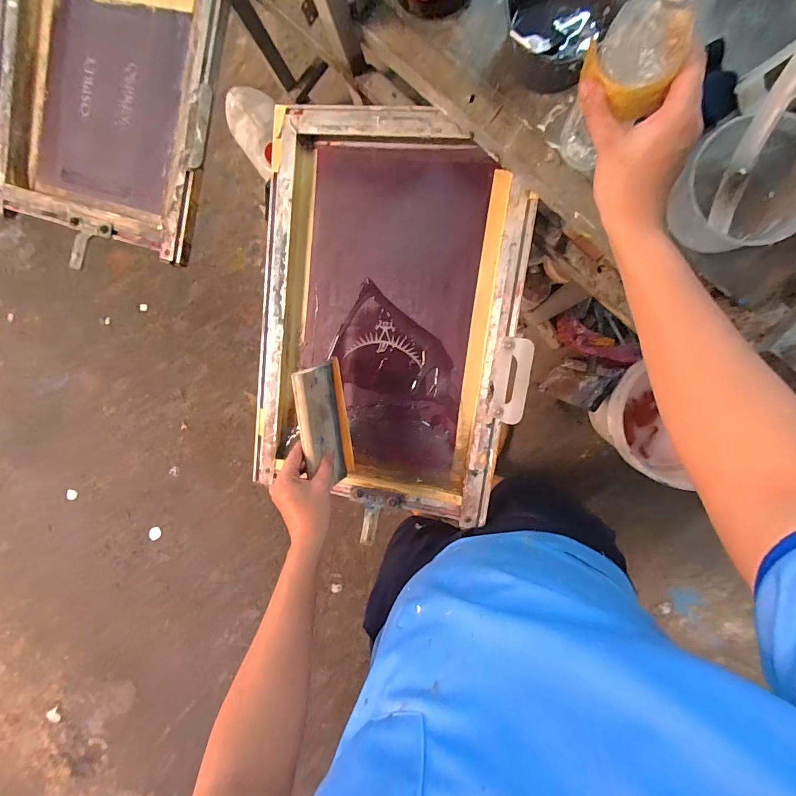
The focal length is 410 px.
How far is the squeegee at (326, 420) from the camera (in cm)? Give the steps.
Endpoints: (314, 366), (334, 484)
True span ~ 17.6 cm
Span in pixels = sqrt((334 - 314)**2 + (484 - 366)**2) = 120 px
Distance from the camera = focal length * true span / span in pixels = 410 * 17.6 / 120 = 60.1 cm
